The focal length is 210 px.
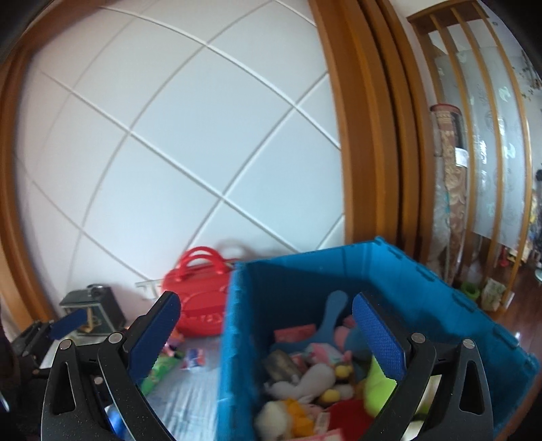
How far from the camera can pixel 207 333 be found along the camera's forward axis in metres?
0.62

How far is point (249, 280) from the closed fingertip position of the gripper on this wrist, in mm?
403

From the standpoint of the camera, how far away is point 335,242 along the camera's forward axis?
83.6 centimetres

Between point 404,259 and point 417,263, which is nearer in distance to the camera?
point 417,263

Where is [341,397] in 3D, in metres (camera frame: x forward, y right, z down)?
(0.259, 0.129, 0.287)

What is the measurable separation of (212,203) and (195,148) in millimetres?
195

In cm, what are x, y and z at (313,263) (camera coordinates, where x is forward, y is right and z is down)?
(53.5, 12.3, 8.5)

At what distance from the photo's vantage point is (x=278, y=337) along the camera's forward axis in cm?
51.4

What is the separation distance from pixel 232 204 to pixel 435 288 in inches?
25.04

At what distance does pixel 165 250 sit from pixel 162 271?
0.09 m

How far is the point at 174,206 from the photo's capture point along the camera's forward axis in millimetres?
657

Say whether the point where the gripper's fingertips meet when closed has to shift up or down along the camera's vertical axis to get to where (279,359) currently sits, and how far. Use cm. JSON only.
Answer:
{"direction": "down", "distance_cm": 21.7}

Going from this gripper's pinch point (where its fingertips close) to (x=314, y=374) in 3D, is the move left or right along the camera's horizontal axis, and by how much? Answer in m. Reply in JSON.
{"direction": "right", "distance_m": 0.087}

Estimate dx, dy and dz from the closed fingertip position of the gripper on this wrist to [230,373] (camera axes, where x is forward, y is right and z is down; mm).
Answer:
(75, -44, 133)

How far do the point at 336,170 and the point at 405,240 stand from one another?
0.42m

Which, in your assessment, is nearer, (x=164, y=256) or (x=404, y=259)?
(x=404, y=259)

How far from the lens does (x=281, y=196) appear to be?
73.3cm

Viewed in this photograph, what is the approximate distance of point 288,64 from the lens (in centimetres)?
59.2

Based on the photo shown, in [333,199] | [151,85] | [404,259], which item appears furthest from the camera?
[333,199]

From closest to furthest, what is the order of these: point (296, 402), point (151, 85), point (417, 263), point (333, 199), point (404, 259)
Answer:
point (296, 402) → point (417, 263) → point (404, 259) → point (151, 85) → point (333, 199)

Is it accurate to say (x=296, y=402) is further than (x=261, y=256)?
No

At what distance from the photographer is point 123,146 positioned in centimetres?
55.3

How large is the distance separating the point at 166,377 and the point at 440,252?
4.281 feet

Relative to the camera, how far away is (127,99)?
505 millimetres

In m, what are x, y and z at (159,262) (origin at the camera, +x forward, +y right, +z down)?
(0.692, -0.398, 0.115)

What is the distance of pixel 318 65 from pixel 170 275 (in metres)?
0.94

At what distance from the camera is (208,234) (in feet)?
2.33
